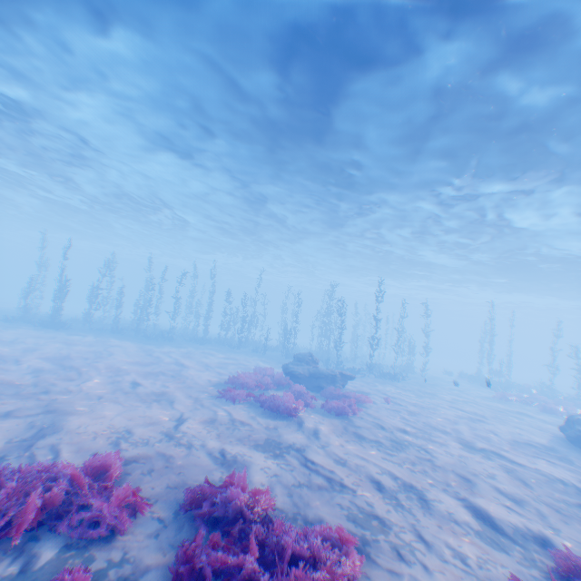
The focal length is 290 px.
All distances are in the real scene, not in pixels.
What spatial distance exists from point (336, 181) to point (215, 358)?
1486 cm

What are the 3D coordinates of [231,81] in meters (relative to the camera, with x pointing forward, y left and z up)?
(11.75, 2.41, 8.46)

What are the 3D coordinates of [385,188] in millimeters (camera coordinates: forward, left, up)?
(18453, -6026, 6487)

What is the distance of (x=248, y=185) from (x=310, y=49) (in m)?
11.8

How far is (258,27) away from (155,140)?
10.2 m

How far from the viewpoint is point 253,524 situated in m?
4.40

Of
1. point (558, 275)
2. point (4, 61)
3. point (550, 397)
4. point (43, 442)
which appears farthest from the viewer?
point (558, 275)

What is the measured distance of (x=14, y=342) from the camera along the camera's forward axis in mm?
16281

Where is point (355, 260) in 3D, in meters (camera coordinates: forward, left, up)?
(38.59, -8.62, 4.04)

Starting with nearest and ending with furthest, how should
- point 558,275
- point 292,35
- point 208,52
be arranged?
point 292,35 → point 208,52 → point 558,275

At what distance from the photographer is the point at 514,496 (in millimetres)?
7449

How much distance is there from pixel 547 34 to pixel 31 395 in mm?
18857

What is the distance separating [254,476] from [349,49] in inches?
507

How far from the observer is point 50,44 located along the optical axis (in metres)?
11.3

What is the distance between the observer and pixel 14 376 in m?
10.7

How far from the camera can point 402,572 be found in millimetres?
4488

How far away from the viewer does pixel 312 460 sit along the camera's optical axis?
7695mm

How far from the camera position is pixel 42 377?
11.1m

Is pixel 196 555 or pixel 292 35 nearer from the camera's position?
pixel 196 555

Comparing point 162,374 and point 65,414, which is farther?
point 162,374

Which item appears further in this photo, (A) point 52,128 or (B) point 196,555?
(A) point 52,128

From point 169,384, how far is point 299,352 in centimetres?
799

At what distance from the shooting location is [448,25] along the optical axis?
27.8ft
